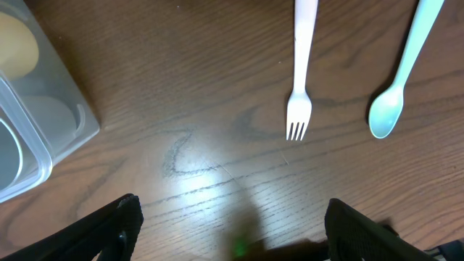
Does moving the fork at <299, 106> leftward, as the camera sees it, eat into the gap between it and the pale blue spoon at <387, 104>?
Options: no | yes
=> no
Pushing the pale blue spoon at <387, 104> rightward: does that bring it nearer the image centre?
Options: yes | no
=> no
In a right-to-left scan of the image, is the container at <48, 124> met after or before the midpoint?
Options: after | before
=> after
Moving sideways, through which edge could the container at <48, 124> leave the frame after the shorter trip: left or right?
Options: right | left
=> left
